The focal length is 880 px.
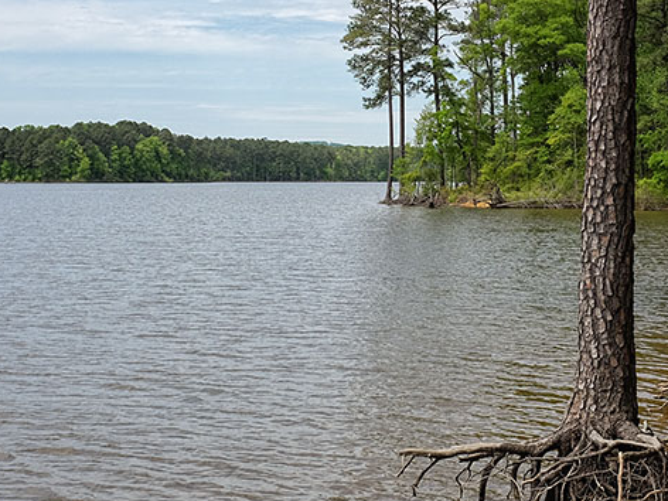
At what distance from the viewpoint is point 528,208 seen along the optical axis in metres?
52.9

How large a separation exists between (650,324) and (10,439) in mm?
10214

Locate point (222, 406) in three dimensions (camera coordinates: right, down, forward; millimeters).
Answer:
(-1286, 1828, 10422)

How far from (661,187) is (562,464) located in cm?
4354

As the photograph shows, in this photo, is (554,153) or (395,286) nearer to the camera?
(395,286)

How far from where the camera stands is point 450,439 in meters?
8.91

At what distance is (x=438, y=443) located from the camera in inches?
347

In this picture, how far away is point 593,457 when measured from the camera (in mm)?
6283

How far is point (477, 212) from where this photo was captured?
50.4m

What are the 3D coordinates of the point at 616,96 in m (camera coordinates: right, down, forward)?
(2.11, -1.15, 6.39)

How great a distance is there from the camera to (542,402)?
10.1m

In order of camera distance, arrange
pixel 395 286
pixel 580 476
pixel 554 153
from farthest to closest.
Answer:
pixel 554 153, pixel 395 286, pixel 580 476

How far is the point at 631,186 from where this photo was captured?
21.1 ft

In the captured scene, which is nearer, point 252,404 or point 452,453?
point 452,453

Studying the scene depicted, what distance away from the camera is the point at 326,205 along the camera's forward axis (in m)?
75.3

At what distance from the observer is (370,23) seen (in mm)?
58783

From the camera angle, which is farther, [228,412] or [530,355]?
[530,355]

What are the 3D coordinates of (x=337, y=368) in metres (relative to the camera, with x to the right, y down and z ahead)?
(0.06, 1.66, 12.36)

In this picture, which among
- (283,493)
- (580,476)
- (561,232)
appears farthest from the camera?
(561,232)

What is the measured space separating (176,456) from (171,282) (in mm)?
13549

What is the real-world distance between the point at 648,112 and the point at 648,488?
152 ft

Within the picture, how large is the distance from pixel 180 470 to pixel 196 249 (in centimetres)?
2354

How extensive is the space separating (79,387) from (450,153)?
5035 cm
